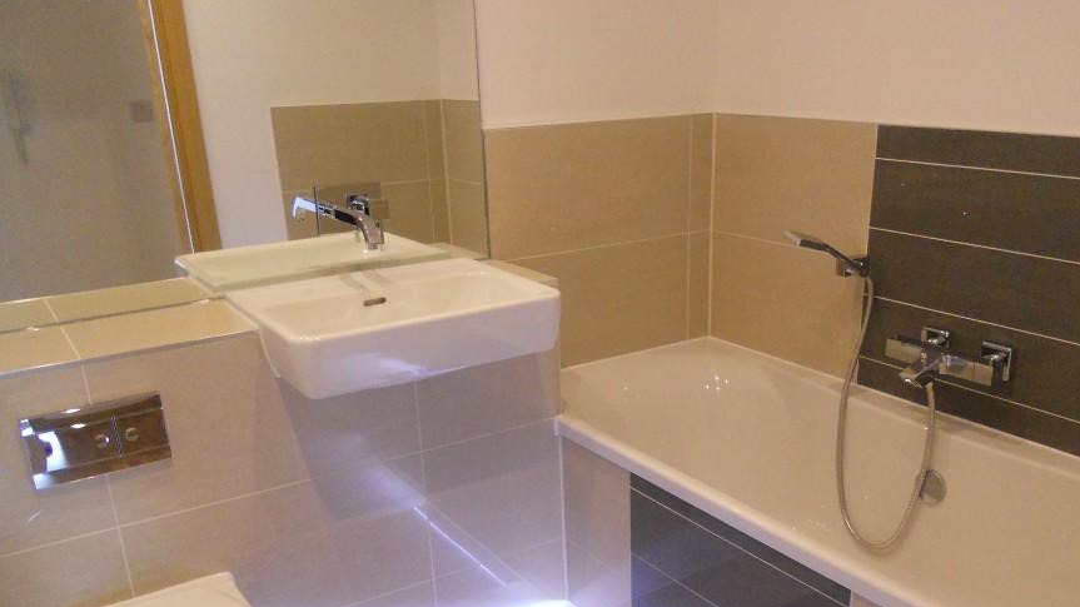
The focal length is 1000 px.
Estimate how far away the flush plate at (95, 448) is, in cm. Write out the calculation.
Opposite edges: (27, 455), (167, 426)
Real span ~ 24.8 cm
Span in the image = sqrt((167 - 27)**2 + (455 - 426)**2) = 143 px
Depth = focal length * real span / span in the image = 1000 * 24.8 / 143 = 173.4 cm
